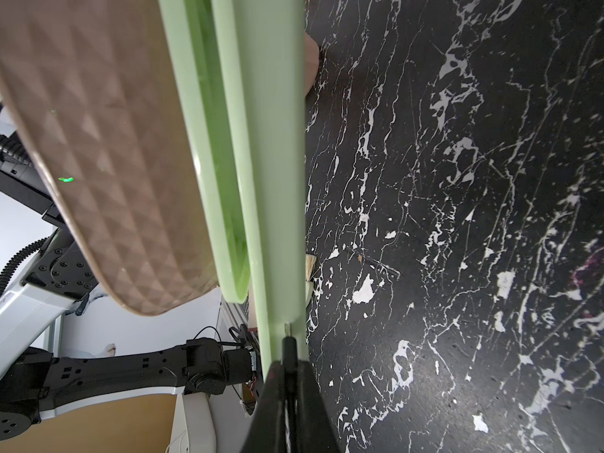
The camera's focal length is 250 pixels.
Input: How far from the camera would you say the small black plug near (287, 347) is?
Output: 89 mm
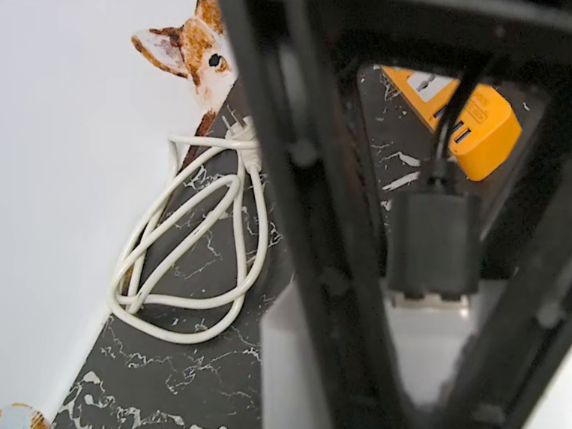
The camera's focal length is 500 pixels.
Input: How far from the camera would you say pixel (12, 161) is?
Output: 519 mm
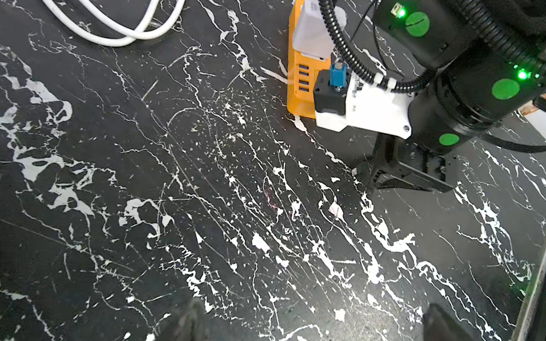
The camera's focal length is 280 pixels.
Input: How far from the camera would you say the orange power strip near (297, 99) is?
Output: 322 mm
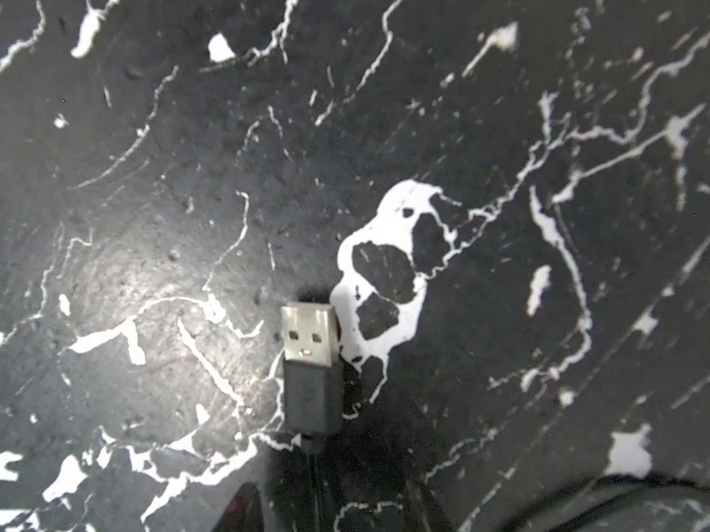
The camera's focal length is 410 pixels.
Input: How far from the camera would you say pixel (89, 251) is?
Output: 98 mm
